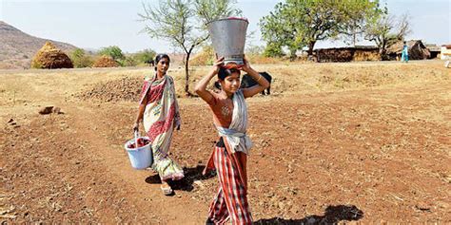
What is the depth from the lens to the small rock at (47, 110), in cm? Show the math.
Edge pixels: (38, 111), (52, 109)
True span across the line of sight ≈ 33.6 cm
Apparent span = √((52 - 38)² + (111 - 109)²) = 14 px
Focal length ≈ 350 px
Distance from the camera = focal length · true span / apparent span = 350 · 33.6 / 14 = 840.0 cm
